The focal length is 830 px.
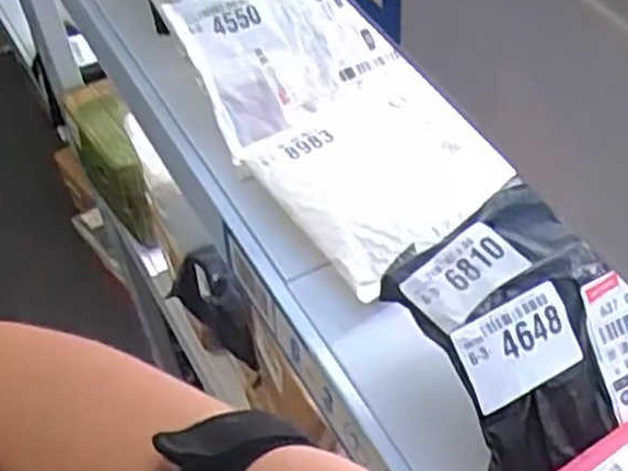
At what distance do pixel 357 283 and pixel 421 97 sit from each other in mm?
155

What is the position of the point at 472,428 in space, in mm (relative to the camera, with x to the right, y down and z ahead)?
(91, 111, 463)

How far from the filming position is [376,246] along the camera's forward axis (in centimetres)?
48.4

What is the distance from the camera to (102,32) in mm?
694

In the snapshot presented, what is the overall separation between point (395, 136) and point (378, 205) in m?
0.058

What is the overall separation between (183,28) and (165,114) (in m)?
0.066

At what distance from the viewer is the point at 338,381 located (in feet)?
1.523

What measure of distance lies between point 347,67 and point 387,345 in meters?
0.219

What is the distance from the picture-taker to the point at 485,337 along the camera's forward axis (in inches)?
13.70

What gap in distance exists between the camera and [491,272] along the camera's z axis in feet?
1.317

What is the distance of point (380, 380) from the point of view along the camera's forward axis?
1.517ft

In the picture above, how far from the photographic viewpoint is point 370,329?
0.465m

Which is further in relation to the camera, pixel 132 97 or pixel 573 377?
pixel 132 97

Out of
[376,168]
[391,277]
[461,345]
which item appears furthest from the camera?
[376,168]

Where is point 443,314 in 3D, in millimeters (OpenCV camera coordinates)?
(63, 38, 397)

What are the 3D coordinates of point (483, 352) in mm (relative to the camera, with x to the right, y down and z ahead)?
(72, 50, 347)

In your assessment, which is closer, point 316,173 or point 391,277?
point 391,277

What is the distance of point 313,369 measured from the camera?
1.585ft

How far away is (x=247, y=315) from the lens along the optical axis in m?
0.725

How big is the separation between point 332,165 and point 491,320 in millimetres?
205

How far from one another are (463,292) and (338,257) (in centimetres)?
10.3

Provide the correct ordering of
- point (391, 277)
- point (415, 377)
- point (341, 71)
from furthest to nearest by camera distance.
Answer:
point (341, 71)
point (415, 377)
point (391, 277)

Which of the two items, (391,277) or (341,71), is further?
(341,71)
